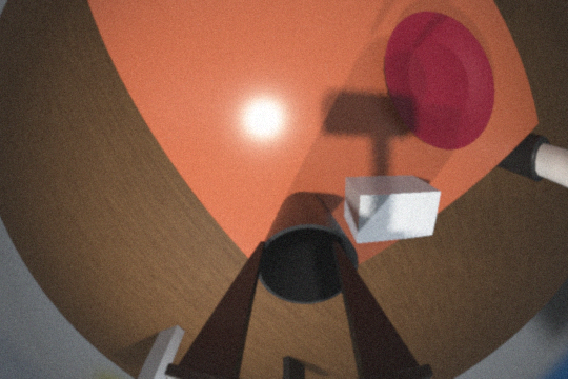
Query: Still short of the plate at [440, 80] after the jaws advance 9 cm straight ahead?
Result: yes
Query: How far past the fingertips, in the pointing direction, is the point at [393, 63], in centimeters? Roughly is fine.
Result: 11 cm
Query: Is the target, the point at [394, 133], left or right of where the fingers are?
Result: right
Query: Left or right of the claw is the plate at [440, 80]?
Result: right
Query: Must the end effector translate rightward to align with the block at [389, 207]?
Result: yes
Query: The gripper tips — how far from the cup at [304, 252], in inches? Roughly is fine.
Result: 4 in
